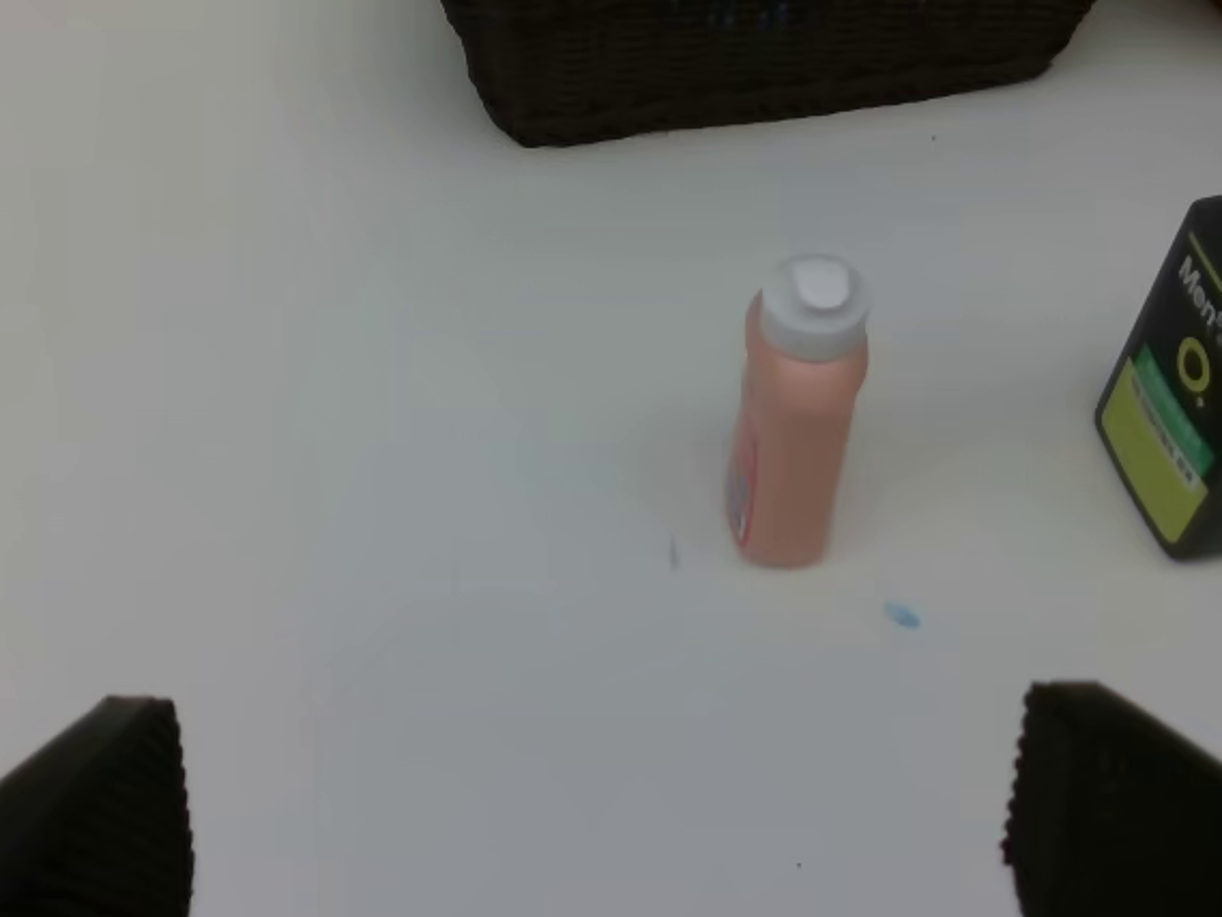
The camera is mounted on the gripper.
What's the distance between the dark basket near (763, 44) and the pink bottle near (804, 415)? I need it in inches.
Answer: 8.2 in.
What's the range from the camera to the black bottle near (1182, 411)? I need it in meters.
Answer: 0.390 m.
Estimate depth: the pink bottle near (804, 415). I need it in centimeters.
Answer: 35.7 cm.
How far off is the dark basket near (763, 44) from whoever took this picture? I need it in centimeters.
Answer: 50.7 cm.
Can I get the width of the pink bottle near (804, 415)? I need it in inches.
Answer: 1.3 in.
